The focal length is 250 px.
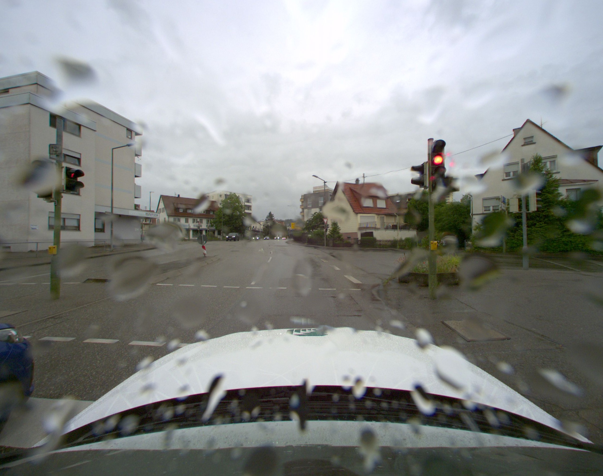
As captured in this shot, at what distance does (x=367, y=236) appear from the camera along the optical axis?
1145 inches

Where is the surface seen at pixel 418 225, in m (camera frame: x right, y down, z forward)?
(18.74, -2.05, 39.73)

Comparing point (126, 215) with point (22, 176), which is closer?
point (22, 176)

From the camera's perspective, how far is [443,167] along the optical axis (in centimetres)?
518

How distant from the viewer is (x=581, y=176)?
61.4ft

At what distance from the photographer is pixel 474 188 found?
2326 centimetres

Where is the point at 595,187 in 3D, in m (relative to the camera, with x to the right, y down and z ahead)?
(21.83, -3.72, 18.25)

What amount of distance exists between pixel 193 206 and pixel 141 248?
5696 centimetres

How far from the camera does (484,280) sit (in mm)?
7069

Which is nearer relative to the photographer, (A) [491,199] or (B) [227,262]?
(B) [227,262]

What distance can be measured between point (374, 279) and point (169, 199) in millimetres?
77678

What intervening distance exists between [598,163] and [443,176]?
24.0 meters

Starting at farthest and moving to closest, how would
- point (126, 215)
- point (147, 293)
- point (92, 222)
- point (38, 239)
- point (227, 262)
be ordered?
1. point (126, 215)
2. point (92, 222)
3. point (38, 239)
4. point (227, 262)
5. point (147, 293)

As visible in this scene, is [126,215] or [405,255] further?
[126,215]

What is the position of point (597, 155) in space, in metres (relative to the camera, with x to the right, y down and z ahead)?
(22.52, -6.19, 18.66)

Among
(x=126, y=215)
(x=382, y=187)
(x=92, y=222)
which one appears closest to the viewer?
(x=92, y=222)

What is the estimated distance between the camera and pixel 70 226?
75.6ft

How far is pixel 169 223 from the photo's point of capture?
228ft

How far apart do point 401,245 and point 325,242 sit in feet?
31.7

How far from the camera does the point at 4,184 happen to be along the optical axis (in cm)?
2068

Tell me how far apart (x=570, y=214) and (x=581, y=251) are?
8.40ft

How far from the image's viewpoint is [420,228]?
4037 centimetres

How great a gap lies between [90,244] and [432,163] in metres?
30.6
